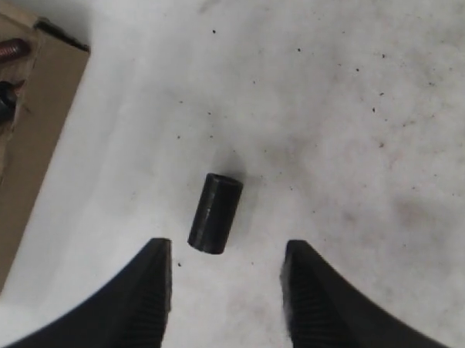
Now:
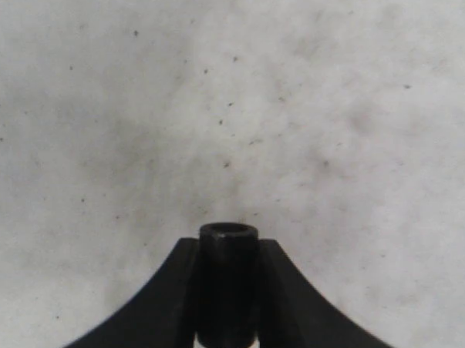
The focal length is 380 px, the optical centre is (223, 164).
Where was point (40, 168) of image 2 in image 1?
[238, 156]
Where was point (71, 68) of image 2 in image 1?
[255, 83]
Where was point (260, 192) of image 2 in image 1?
[413, 167]
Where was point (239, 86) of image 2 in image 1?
[387, 78]
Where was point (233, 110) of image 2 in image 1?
[383, 98]
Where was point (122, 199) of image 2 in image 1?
[294, 175]
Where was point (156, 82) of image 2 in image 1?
[316, 84]
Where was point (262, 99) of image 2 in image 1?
[410, 86]
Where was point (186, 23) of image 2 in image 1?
[338, 34]
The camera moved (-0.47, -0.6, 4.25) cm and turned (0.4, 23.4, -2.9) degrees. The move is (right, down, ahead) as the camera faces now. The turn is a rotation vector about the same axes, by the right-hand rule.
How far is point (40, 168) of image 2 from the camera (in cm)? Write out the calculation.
In image 1: (238, 156)
Lens distortion: small
With the camera's turn undone = (238, 156) rotated by (-0.4, -23.4, 2.9) degrees = (77, 155)
Disparity in x = 77 - 40 = 37 px
Pixels from centre = 77 - 223 = -146 px
Depth = (focal length * move right - pixels from centre * move ahead) / disparity = (380 * (-0.47) - (-146) * 4.25) / 37 = (-178.6 - (-620.5)) / 37 = 441.9 / 37 = 11.9 cm
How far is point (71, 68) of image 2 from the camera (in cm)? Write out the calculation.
In image 1: (255, 83)
Lens distortion: small
With the camera's turn undone = (255, 83) rotated by (-0.4, -23.4, 2.9) degrees = (100, 80)
Disparity in x = 100 - 71 = 29 px
Pixels from centre = 100 - 223 = -123 px
Depth = (focal length * move right - pixels from centre * move ahead) / disparity = (380 * (-0.47) - (-123) * 4.25) / 29 = (-178.6 - (-522.75)) / 29 = 344.15 / 29 = 11.9 cm
